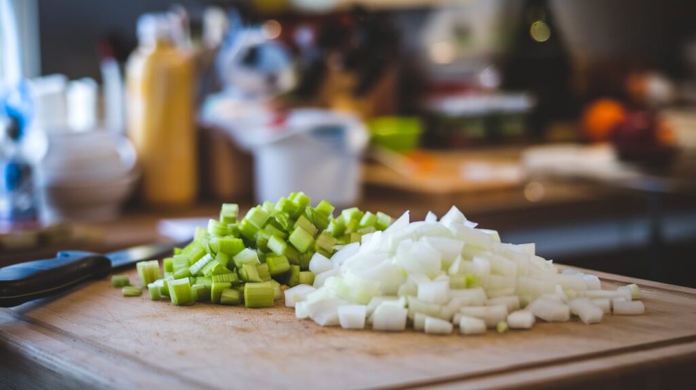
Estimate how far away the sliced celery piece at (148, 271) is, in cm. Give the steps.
Edges: (140, 261), (145, 286)
Physical span ~ 2.2 cm
Span in pixels = sqrt((145 - 140)**2 + (286 - 261)**2) = 25 px
Focal length ~ 1520 px
Distance from the camera = focal length * physical span / span in pixels = 1520 * 2.2 / 25 = 133.8 cm
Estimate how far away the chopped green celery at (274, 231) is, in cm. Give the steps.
Edges: (265, 226), (286, 238)
Physical span ~ 2.0 cm
Span in pixels = sqrt((286 - 265)**2 + (238 - 226)**2) = 24 px
Distance from the camera = focal length * physical span / span in pixels = 1520 * 2.0 / 24 = 126.7 cm
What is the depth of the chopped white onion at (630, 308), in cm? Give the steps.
Edges: (612, 307), (645, 307)
Physical span ~ 2.3 cm
Span in pixels = 645 - 612 = 33 px
Distance from the camera = focal length * physical span / span in pixels = 1520 * 2.3 / 33 = 105.9 cm
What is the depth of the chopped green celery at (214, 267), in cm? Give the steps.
Edges: (201, 272), (227, 267)
Physical span ~ 2.1 cm
Span in pixels = sqrt((227 - 201)**2 + (272 - 267)**2) = 26 px
Distance from the camera = focal length * physical span / span in pixels = 1520 * 2.1 / 26 = 122.8 cm
